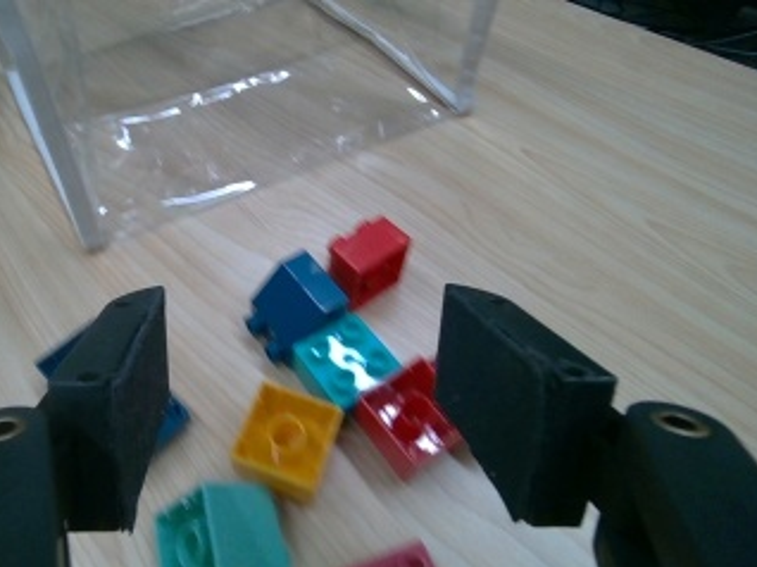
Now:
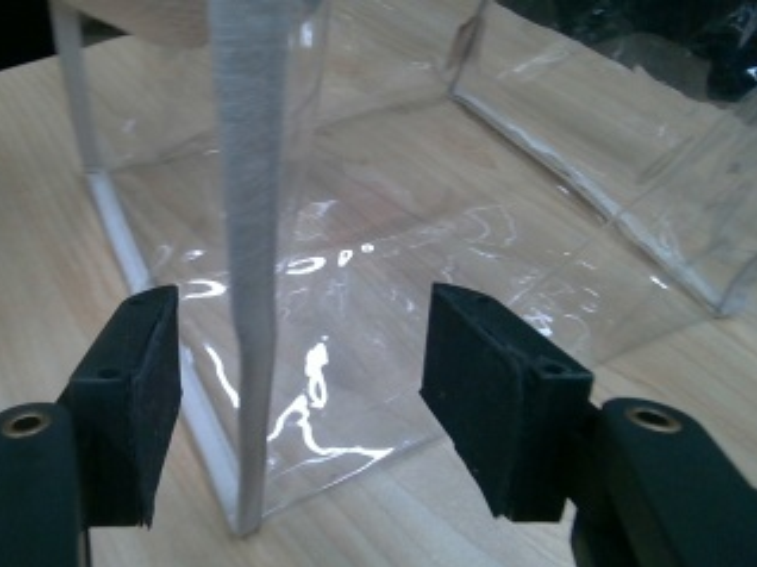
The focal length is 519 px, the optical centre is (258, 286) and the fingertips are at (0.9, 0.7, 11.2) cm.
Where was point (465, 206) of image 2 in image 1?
[287, 64]
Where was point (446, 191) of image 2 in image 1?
[274, 56]
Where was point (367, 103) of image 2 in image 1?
[232, 7]
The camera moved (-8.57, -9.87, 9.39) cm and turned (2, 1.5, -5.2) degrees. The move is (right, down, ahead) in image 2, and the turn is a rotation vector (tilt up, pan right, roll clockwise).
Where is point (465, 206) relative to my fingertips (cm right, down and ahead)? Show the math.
Same point in image 1: (287, 64)
Lens distortion: small
Corrected for the turn = (287, 64) rotated by (-2, -1.5, 5.2) degrees = (292, 88)
Parallax in x = 292 - 465 = -173 px
Pixels from centre = 292 - 258 = 34 px
Depth = (focal length * move right - pixels from centre * move ahead) / parallax = (519 * (-8.57) - 34 * 9.39) / (-173) = (-4447.83 - 319.26) / (-173) = -4767.09 / (-173) = 27.6 cm
Right of the camera = (x - centre x) * depth / focal length = (465 - 258) * 27.6 / 519 = 11.0 cm
Down from the camera = (y - centre y) * depth / focal length = (206 - 286) * 27.6 / 519 = -4.3 cm
Offset = (right, down, depth) - fingertips = (11.0, -4.3, 27.6) - (0.9, 0.7, 11.2) = (10.1, -5.0, 16.4) cm
Between the fingers? no
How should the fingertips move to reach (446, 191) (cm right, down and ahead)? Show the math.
Same point in image 1: (274, 56)
Lens distortion: small
Corrected for the turn = (274, 56) rotated by (-2, -1.5, 5.2) degrees = (280, 79)
Parallax in x = 280 - 446 = -166 px
Pixels from centre = 280 - 258 = 22 px
Depth = (focal length * move right - pixels from centre * move ahead) / parallax = (519 * (-8.57) - 22 * 9.39) / (-166) = (-4447.83 - 206.58) / (-166) = -4654.41 / (-166) = 28.0 cm
Right of the camera = (x - centre x) * depth / focal length = (446 - 258) * 28.0 / 519 = 10.1 cm
Down from the camera = (y - centre y) * depth / focal length = (191 - 286) * 28.0 / 519 = -5.1 cm
Offset = (right, down, depth) - fingertips = (10.1, -5.1, 28.0) - (0.9, 0.7, 11.2) = (9.2, -5.8, 16.8) cm
Between the fingers? no
